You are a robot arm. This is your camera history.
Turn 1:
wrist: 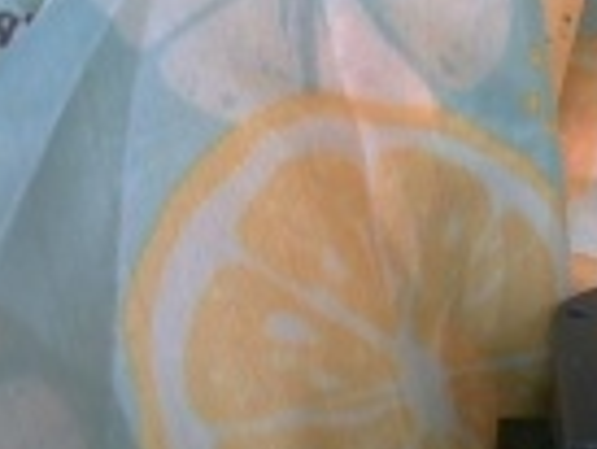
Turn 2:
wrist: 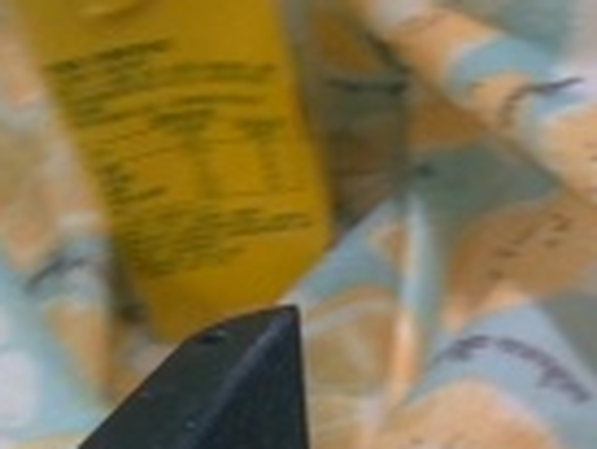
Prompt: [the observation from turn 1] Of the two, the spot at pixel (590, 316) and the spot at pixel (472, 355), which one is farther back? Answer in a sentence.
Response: When the spot at pixel (590, 316) and the spot at pixel (472, 355) are compared by camera distance, the farther is the spot at pixel (472, 355).

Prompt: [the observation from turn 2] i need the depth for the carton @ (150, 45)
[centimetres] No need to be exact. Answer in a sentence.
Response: The camera sees the carton @ (150, 45) at a depth of 18 cm.

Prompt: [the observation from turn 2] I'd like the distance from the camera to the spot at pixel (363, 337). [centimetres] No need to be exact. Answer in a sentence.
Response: The image puts the spot at pixel (363, 337) at a depth of 21 cm.

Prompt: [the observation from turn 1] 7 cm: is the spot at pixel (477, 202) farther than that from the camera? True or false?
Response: True.

